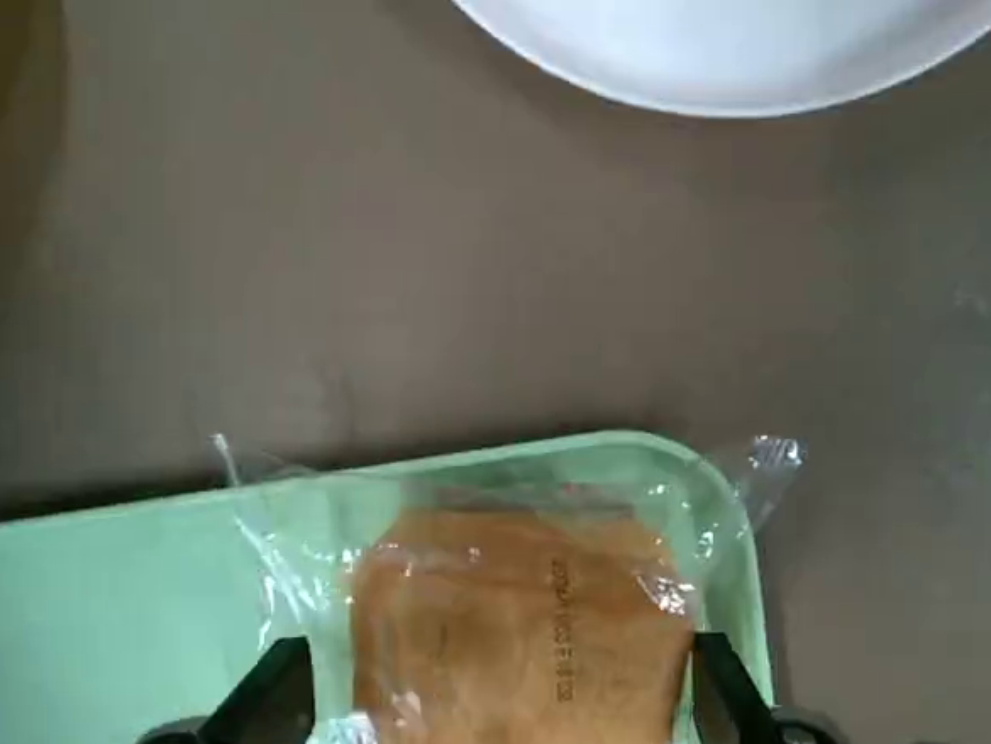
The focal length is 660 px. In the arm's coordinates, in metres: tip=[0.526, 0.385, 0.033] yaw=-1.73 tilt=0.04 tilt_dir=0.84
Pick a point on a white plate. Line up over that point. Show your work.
White plate: at (695, 58)
Spot straight below the gripper: (508, 639)
Offset right in the image ≈ 0.047 m
Offset up in the image ≈ 0.139 m
Image right, in the arm's axes = (cos(yaw), sin(yaw)) = (cos(-1.73), sin(-1.73)) = (-0.159, -0.987)
Image up, in the arm's axes = (-sin(yaw), cos(yaw)) = (0.987, -0.159)
Move = offset right × image right + offset up × image up = 0.047 × (-0.159, -0.987) + 0.139 × (0.987, -0.159) = (0.130, -0.068) m
Goal = tip + move = (0.526, 0.385) + (0.130, -0.068) = (0.656, 0.317) m
Distance to move = √(0.130² + (-0.068)²) = 0.147 m
Lined up before moving (within 0.02 m)? 0.147 ≥ 0.02, so no
